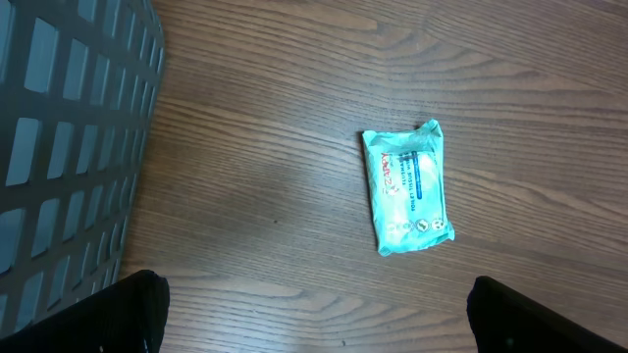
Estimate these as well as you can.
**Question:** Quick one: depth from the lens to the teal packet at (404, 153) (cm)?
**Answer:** 31.0 cm

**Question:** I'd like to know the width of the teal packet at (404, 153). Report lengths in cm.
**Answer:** 7.1 cm

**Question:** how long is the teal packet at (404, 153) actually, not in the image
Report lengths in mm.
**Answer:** 120 mm

